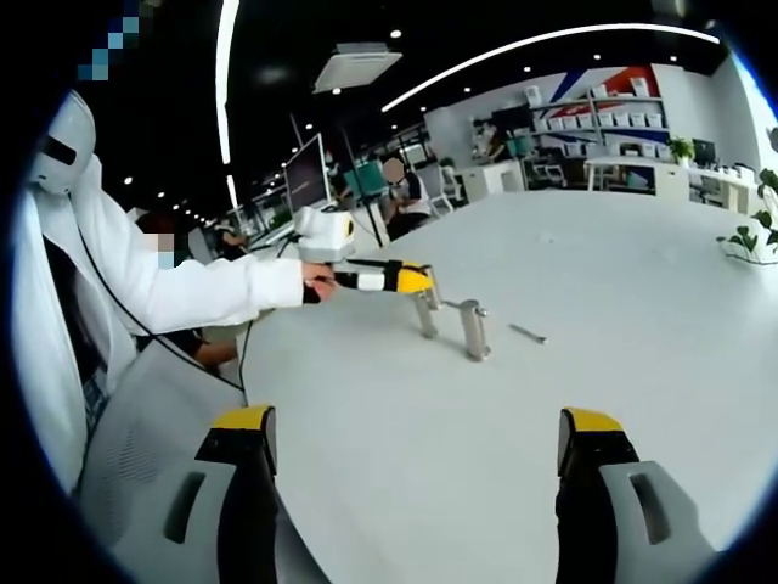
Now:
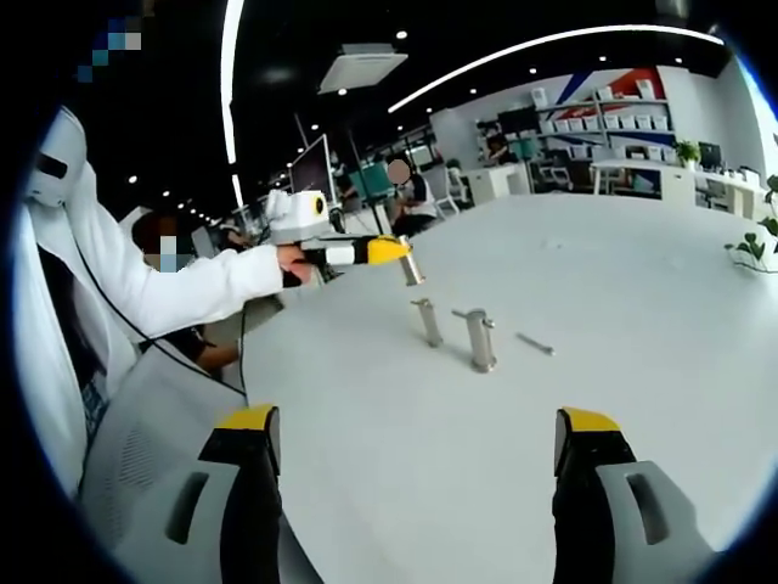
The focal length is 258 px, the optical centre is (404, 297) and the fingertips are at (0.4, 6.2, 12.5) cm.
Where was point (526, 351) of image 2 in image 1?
[519, 341]
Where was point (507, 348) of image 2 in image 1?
[501, 338]
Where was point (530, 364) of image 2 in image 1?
[523, 354]
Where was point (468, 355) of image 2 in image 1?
[462, 346]
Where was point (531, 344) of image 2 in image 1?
[525, 334]
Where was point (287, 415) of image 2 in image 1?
[283, 414]
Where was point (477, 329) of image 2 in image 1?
[470, 319]
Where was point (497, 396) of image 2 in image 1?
[492, 387]
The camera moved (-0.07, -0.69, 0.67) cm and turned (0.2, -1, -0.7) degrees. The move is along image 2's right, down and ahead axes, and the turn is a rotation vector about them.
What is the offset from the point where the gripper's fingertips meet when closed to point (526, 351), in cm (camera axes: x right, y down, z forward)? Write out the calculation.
Same point in image 1: (519, 341)
Lens distortion: small
Corrected for the turn = (519, 341) rotated by (-0.2, 1, 0.7) degrees = (524, 344)
Shift in y = 344 - 351 = -7 px, too small to triangulate
Estimated depth ≈ 25.3 cm
Right of the camera ≈ 13.1 cm
Down from the camera ≈ 5.8 cm
Offset = (right, down, depth) - fingertips = (13.1, 5.8, 25.3) - (0.4, 6.2, 12.5) = (12.7, -0.4, 12.8) cm
Between the fingers? no
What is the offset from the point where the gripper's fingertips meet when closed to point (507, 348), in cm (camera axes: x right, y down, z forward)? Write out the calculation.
Same point in image 1: (501, 338)
Lens distortion: small
Corrected for the turn = (501, 338) rotated by (-0.2, 1, 0.7) degrees = (506, 340)
Shift in y = 340 - 348 = -8 px, too small to triangulate
Estimated depth ≈ 26.7 cm
Right of the camera ≈ 11.4 cm
Down from the camera ≈ 5.7 cm
Offset = (right, down, depth) - fingertips = (11.4, 5.7, 26.7) - (0.4, 6.2, 12.5) = (11.0, -0.5, 14.2) cm
Between the fingers? no
